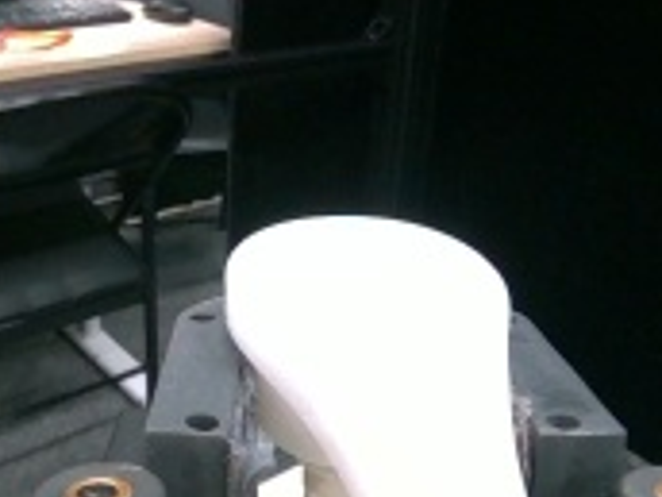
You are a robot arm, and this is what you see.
[request] Does point [340, 94] or point [94, 86] sit farther from the camera?
[reply] Point [340, 94]
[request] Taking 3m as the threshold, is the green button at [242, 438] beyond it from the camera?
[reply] Not found
[request] Could you check if point [444, 198] is closer to the camera than 4m?
[reply] Yes
